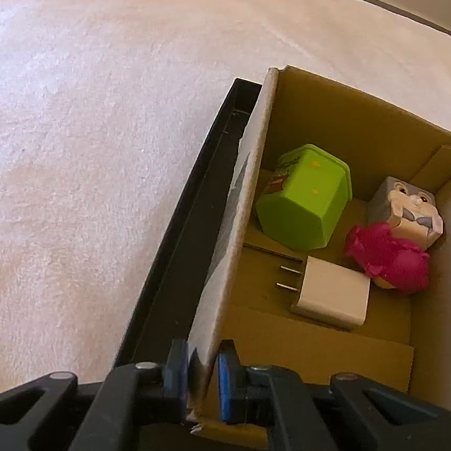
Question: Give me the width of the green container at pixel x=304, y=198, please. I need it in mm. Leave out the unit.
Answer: 48

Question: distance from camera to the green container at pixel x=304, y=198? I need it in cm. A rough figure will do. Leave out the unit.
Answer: 22

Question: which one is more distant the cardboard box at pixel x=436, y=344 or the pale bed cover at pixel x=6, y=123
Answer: pale bed cover

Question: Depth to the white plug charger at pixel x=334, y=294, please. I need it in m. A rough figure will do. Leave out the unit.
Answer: 0.22

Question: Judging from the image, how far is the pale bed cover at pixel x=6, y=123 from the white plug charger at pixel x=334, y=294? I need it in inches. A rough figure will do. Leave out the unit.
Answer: 11

